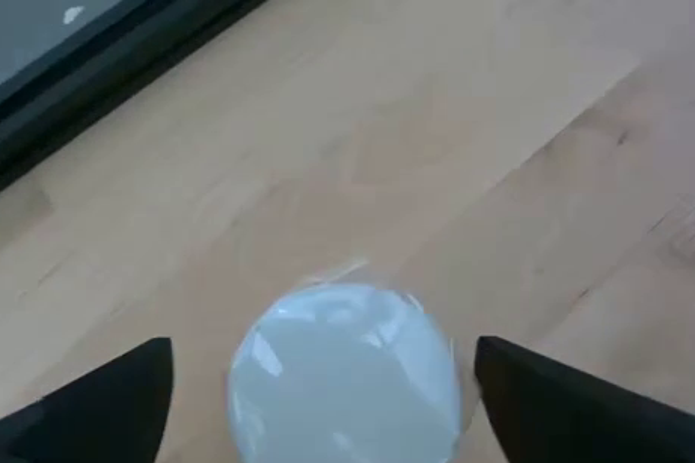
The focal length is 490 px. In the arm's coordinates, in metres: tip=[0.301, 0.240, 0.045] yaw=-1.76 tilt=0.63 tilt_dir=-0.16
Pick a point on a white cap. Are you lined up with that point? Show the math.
White cap: at (342, 400)
Spot straight below the gripper: (327, 360)
Gap right in the image: about 0.002 m
Gap up in the image: about -0.009 m
Image right, in the arm's axes = (cos(yaw), sin(yaw)) = (cos(-1.76), sin(-1.76)) = (-0.188, -0.982)
Image up, in the arm's axes = (-sin(yaw), cos(yaw)) = (0.982, -0.188)
Move = gap right * image right + gap up * image up = 0.002 * (-0.188, -0.982) + (-0.009) * (0.982, -0.188) = (-0.009, 0.000) m
New position = tip + move = (0.301, 0.240) + (-0.009, 0.000) = (0.292, 0.240) m
Length of the move = sqrt((-0.009)^2 + 0.000^2) = 0.009 m
Lined up (within 0.02 m)? 0.009 < 0.02, so yes
